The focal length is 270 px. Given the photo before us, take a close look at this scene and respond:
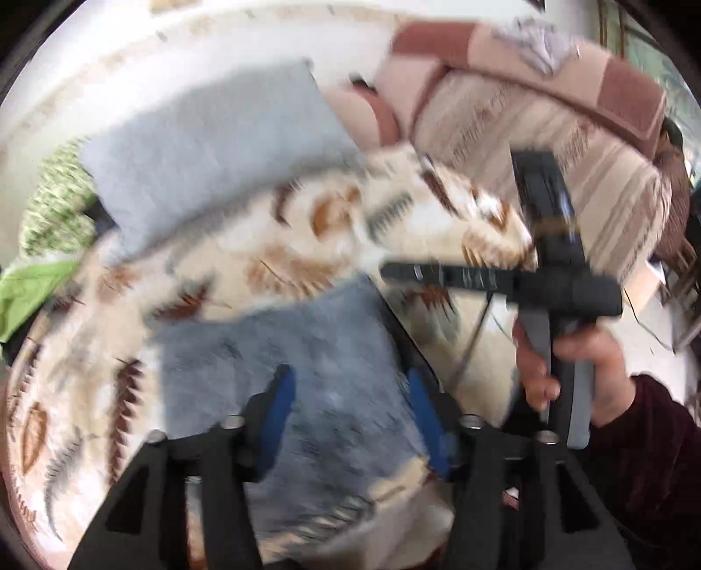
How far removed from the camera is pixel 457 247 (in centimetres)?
42.8

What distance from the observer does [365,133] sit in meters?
0.72

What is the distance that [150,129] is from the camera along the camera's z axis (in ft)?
1.26

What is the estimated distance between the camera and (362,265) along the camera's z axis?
36.6cm

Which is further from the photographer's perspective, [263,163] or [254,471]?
[263,163]

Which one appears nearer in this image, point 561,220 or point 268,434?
point 268,434

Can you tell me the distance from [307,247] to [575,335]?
1.277ft

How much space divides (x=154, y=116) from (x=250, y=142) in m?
0.27

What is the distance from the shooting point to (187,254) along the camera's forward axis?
16.99 inches

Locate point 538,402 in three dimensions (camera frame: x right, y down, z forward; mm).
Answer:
(136, 73, 149)

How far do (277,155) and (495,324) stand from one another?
532 mm

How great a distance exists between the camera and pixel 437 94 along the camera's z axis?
63.8 cm

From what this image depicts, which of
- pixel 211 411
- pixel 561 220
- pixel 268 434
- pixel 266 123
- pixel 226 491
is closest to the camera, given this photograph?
pixel 226 491

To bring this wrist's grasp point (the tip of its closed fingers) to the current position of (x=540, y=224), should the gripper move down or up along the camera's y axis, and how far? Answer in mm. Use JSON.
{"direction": "up", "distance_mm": 81}

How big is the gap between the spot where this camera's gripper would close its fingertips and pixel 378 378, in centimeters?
11.4

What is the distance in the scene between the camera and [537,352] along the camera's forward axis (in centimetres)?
15.4

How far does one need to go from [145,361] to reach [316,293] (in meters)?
0.26

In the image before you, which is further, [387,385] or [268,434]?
[387,385]

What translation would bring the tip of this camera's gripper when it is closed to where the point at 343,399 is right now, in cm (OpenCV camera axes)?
(-0.5, 4.9, 9.0)

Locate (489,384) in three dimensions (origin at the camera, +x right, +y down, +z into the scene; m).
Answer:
(0.163, 0.096, 0.274)

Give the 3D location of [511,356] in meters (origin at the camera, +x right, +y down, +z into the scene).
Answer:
(0.206, 0.070, 0.295)

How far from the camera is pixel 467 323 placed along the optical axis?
12.79 inches

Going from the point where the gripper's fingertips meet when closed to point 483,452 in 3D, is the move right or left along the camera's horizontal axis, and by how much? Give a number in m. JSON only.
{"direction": "right", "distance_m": 0.038}

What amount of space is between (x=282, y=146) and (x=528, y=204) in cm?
54.1

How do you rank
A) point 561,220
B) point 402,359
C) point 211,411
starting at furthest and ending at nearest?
point 402,359 > point 211,411 > point 561,220

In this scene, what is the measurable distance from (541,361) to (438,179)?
569 millimetres

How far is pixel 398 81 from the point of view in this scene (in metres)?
0.73
